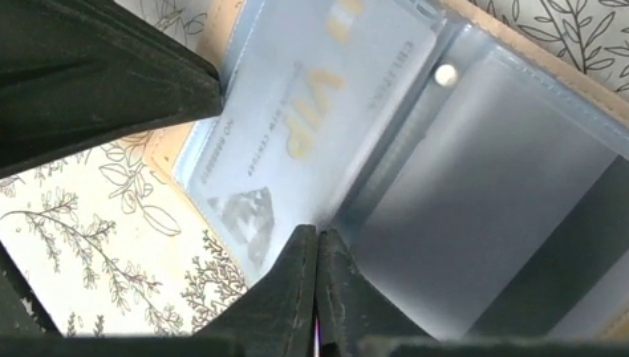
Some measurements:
<question>Find the distance between the point at (621,301) and the camera. Answer in cm.</question>
<answer>Approximately 11.9 centimeters.</answer>
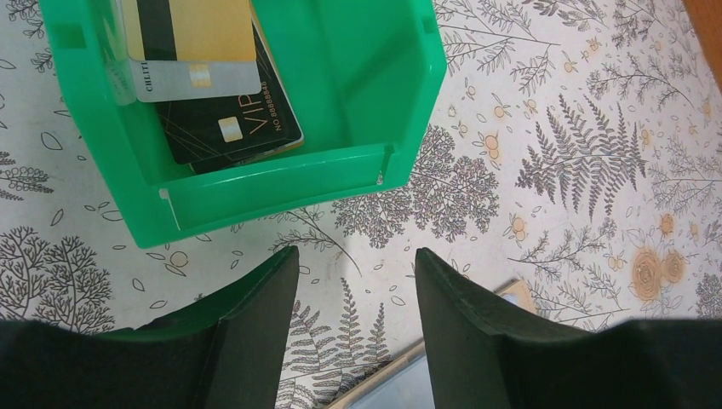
<question>Find the distance between the point at (209,220) and the camera. Answer in cm.</question>
<answer>Approximately 14.4 centimeters.</answer>
